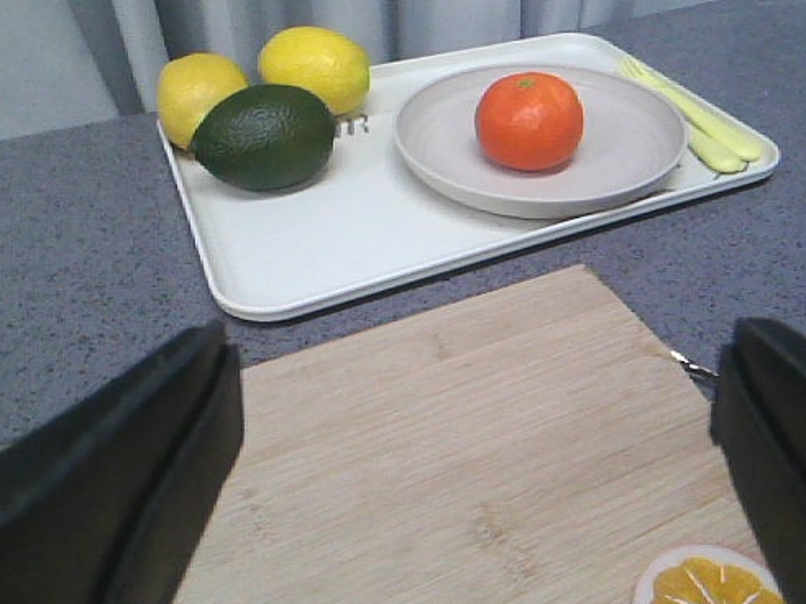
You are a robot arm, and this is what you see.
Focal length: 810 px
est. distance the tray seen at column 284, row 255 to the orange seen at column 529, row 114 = 17 centimeters
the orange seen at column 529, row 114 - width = 7 centimeters
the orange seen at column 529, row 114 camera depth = 50 centimeters
